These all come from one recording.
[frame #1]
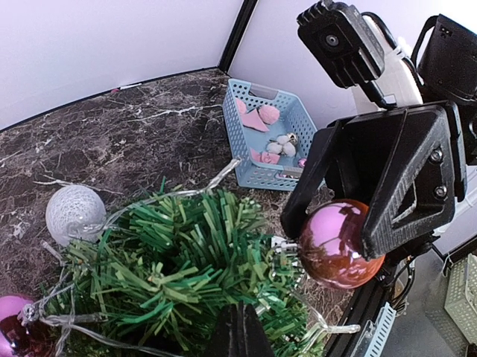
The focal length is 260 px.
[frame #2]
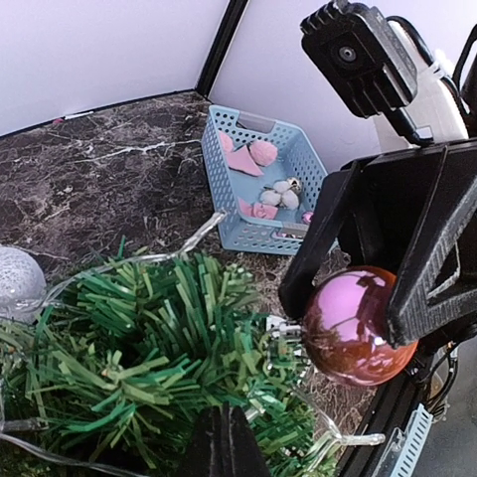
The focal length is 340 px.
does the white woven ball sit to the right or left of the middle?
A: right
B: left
B
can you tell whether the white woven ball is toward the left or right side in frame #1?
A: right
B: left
B
